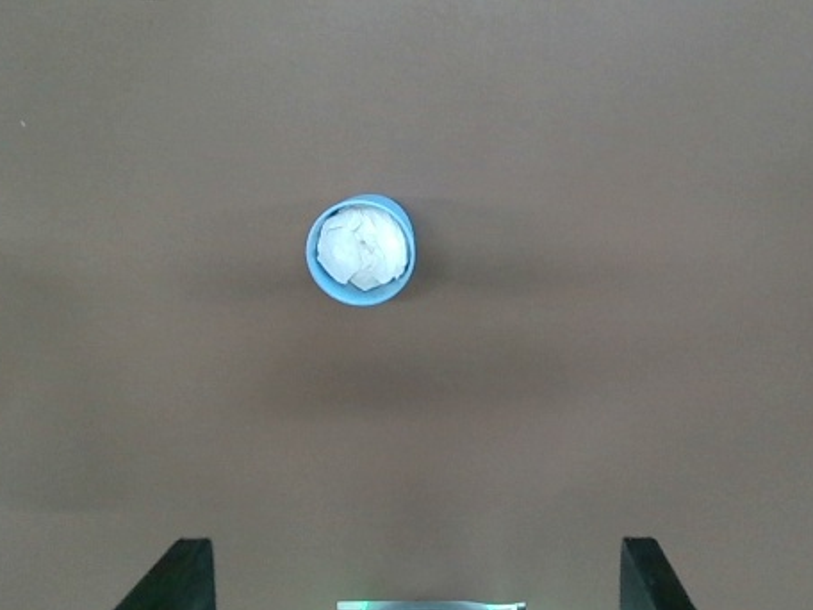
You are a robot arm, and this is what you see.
If this photo were flipped horizontally, would the paper-filled cup at (361, 243) appear on the right or left side of the gripper?
right
If the gripper's lateral error is its position minus the matte light-blue cup at (348, 293)'s, with leftward positive in the camera view, is that error positive or negative?
negative
